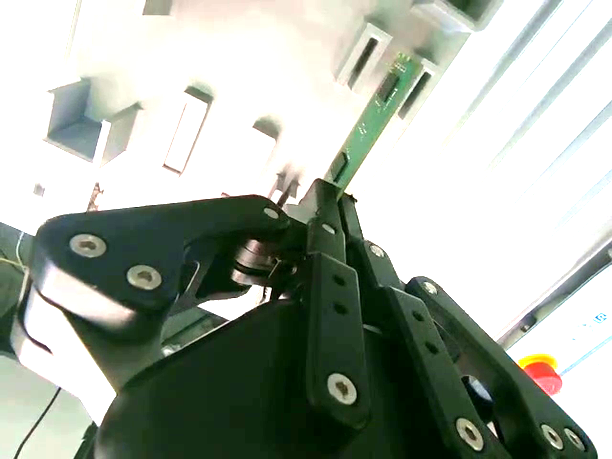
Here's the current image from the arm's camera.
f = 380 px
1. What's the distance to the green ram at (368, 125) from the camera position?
16.7 cm
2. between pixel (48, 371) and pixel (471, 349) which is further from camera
pixel (471, 349)
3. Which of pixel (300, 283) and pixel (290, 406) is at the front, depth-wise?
pixel (290, 406)
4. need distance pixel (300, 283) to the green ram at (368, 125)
9.6 cm
